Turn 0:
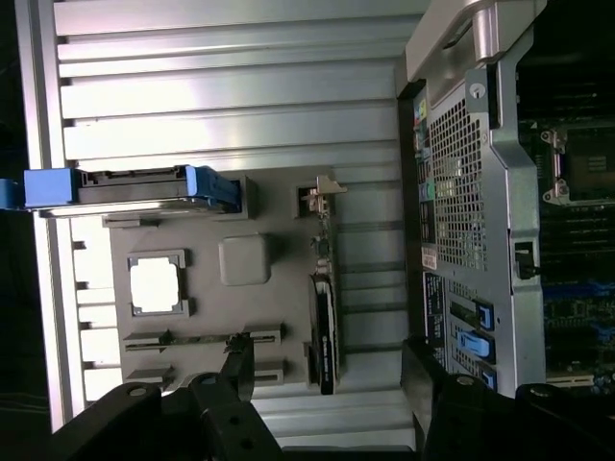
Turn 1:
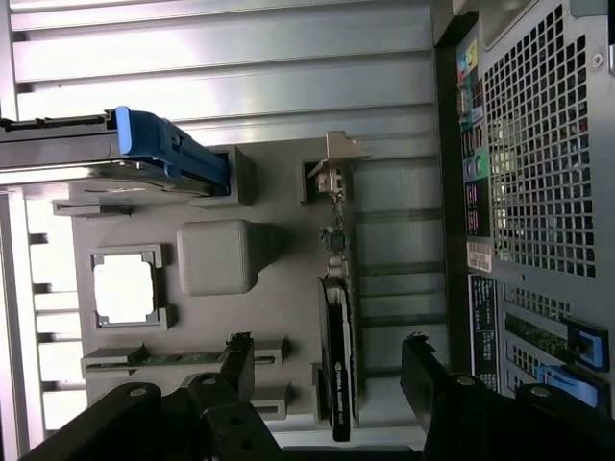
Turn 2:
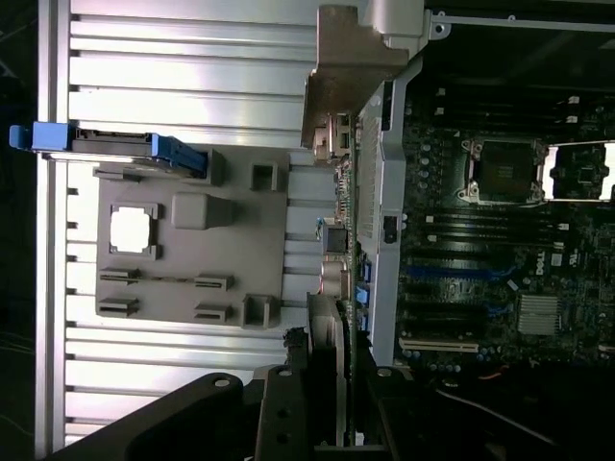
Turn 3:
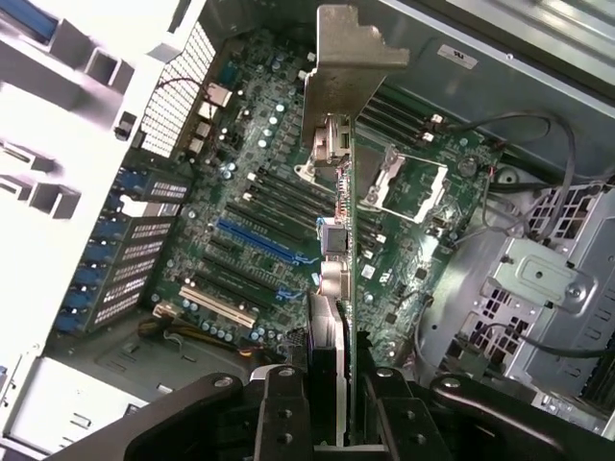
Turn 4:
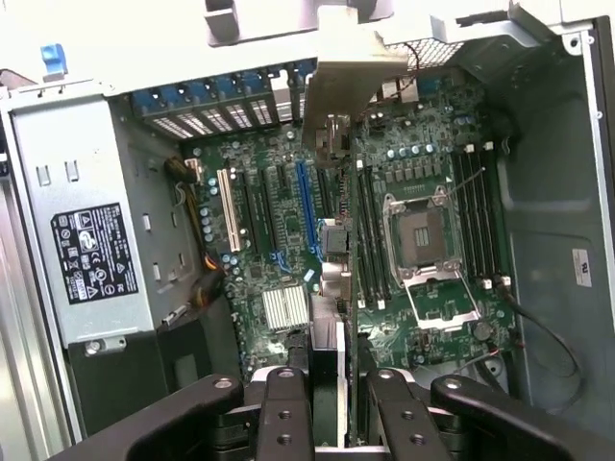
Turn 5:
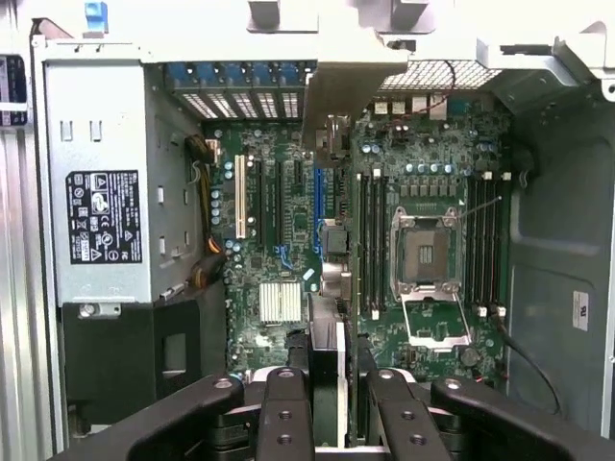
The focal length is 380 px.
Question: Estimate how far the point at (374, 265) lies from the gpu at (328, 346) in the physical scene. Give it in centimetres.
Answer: Around 28.9 centimeters

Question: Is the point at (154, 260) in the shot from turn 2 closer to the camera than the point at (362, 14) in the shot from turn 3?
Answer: No

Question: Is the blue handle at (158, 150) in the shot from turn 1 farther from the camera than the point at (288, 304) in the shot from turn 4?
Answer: No

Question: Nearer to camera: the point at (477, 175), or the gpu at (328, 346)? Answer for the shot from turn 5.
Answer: The gpu at (328, 346)

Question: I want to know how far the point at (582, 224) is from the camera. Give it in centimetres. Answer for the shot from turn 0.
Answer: Around 34.6 centimeters

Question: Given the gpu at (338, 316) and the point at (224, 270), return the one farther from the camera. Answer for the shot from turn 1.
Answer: The gpu at (338, 316)

